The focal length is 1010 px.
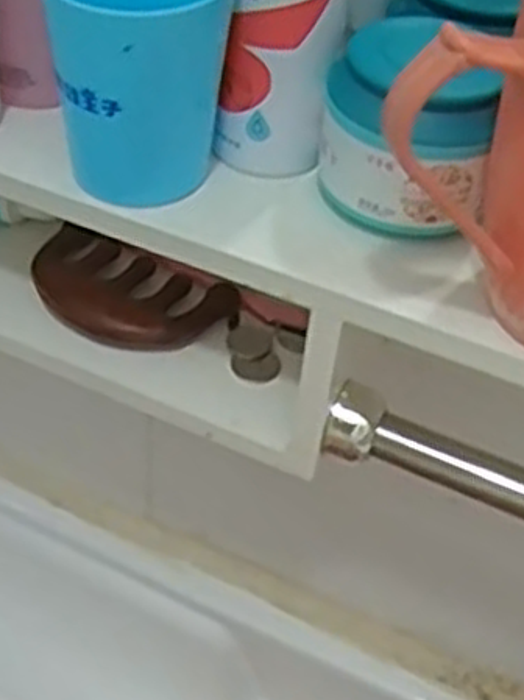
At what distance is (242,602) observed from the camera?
2.038 ft

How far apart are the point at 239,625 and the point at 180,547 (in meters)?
0.056

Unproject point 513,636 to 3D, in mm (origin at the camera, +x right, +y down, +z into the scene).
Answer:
(131, 149, 561)

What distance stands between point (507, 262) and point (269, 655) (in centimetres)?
38.6

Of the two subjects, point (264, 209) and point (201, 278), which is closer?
point (264, 209)

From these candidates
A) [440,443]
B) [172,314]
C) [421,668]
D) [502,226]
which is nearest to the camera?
[502,226]

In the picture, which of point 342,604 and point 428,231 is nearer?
point 428,231

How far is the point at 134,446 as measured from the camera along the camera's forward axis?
604 millimetres

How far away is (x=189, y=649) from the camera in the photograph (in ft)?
2.046

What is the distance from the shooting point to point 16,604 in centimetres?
64.4

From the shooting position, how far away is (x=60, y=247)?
45.4 cm

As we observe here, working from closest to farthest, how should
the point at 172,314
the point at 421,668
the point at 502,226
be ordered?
the point at 502,226 < the point at 172,314 < the point at 421,668

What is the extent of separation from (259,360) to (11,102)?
0.478 feet

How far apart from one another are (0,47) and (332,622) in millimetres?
387

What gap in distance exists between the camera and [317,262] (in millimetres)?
340

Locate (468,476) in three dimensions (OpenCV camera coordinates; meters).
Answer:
(0.074, 0.045, 0.381)

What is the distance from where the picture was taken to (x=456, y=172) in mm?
326

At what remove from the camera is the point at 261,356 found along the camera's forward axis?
0.423 meters

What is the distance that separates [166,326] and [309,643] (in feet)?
0.893

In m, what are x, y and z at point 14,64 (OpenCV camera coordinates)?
(-0.095, -0.109, 0.375)

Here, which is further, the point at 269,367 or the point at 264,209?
the point at 269,367

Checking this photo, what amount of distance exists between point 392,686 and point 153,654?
0.140m

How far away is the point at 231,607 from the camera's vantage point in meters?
0.621
